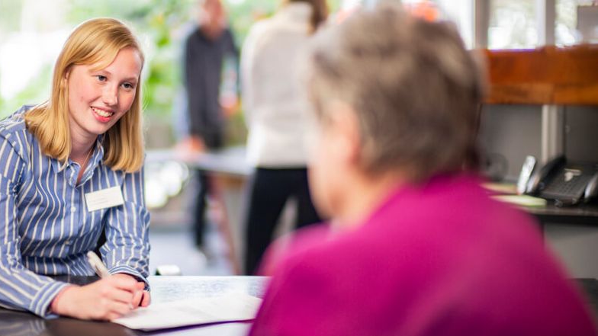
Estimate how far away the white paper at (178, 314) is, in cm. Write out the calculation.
Endpoints: (112, 320), (260, 304)
Actual size ≈ 29.3 cm
Size in pixels = √((260 − 112)² + (320 − 304)²) = 149 px
Focal length ≈ 900 px
Depth = focal length × actual size / size in pixels = 900 × 29.3 / 149 = 177.0 cm
